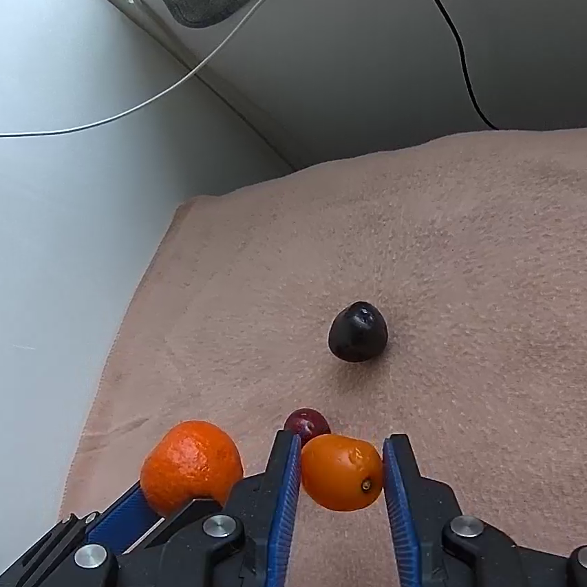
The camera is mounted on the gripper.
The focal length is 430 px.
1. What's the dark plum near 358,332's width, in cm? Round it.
Roughly 3 cm.
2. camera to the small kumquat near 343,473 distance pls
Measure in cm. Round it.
That's 12 cm.
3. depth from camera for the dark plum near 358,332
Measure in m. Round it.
About 0.18 m.
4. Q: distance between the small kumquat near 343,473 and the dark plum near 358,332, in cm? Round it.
Close to 8 cm.
